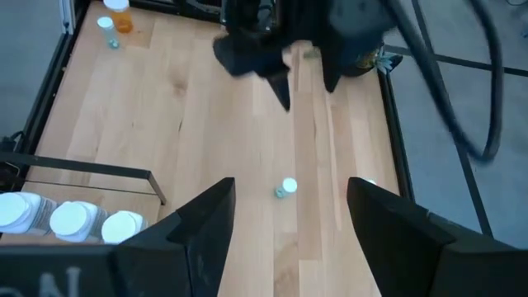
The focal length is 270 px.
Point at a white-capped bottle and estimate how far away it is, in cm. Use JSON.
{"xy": [26, 209], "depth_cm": 32.0}
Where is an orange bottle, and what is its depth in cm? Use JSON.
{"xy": [124, 20], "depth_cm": 55.9}
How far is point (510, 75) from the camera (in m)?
2.316
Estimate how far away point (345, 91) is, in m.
0.668
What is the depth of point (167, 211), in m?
0.471
